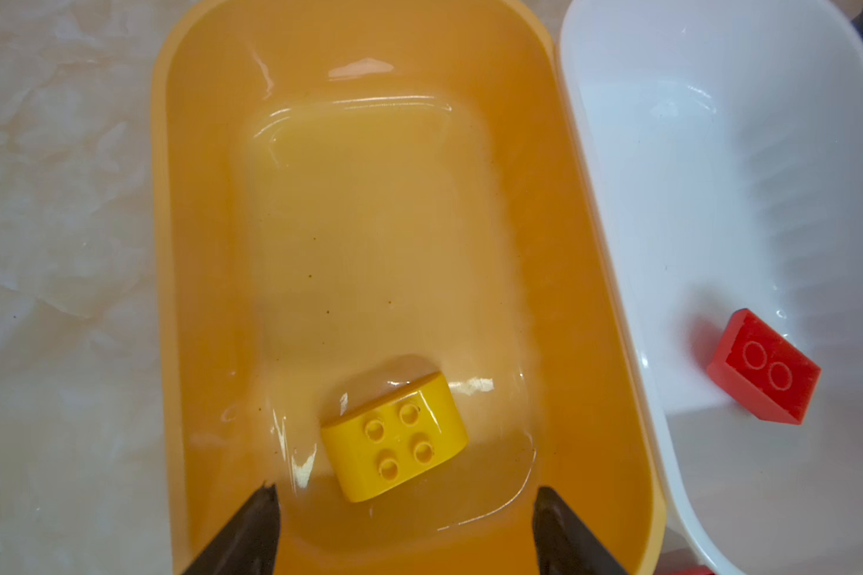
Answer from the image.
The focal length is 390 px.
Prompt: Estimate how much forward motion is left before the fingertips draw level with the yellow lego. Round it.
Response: Approximately 6 cm

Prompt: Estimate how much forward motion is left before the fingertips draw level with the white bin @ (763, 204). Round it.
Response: Approximately 16 cm

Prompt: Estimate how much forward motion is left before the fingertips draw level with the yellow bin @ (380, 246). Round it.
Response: Approximately 13 cm

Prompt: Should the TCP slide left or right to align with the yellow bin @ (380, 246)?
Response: Left

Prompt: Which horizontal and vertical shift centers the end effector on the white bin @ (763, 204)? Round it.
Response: 22 cm right / 2 cm up

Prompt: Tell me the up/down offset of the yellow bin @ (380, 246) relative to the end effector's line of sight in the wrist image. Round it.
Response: 1 cm up

